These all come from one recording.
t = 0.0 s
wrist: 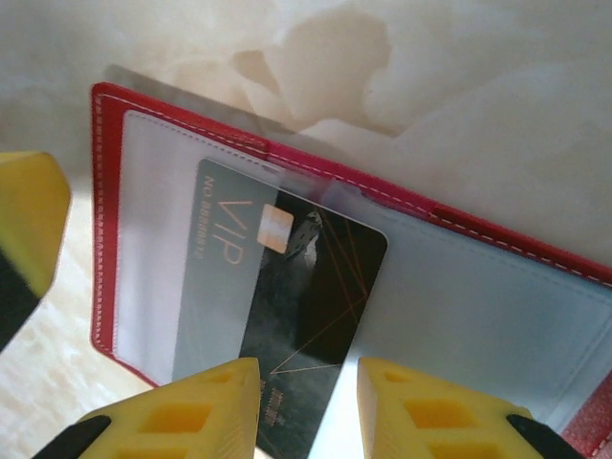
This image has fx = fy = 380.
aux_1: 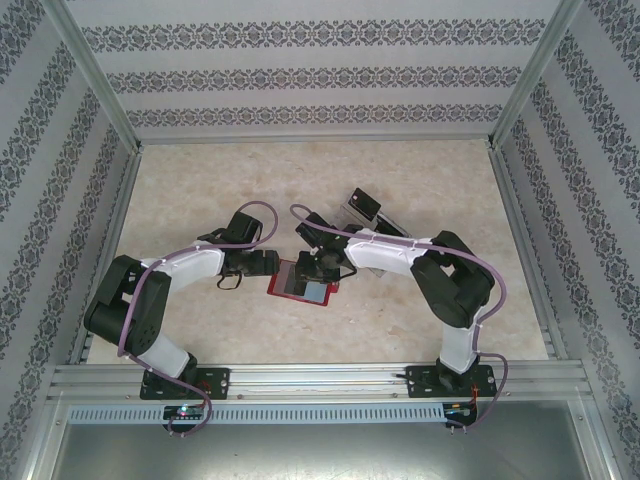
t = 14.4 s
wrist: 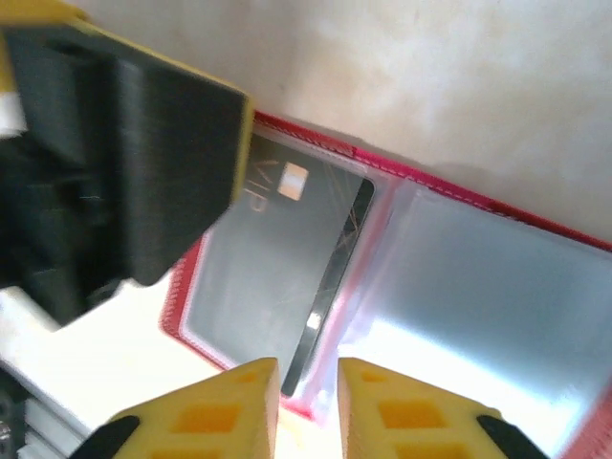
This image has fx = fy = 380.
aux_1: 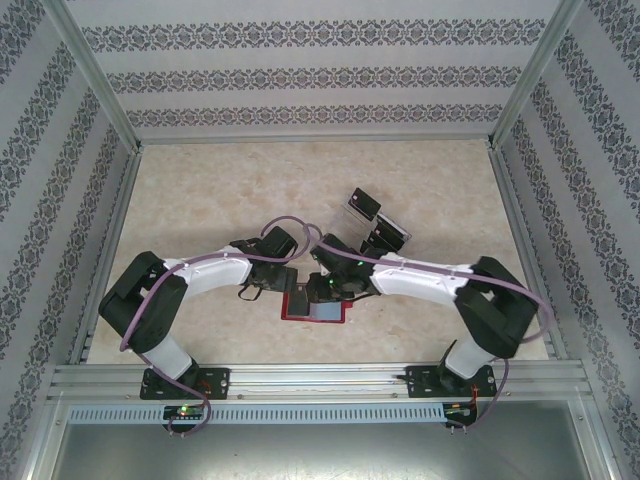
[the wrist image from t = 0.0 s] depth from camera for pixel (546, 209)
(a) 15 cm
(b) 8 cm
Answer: b
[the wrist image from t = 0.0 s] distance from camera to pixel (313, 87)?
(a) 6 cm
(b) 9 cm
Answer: b
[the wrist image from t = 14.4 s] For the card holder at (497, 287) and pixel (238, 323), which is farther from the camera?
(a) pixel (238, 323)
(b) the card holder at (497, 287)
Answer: a
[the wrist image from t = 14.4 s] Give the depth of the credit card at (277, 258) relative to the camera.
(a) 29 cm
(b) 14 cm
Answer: b
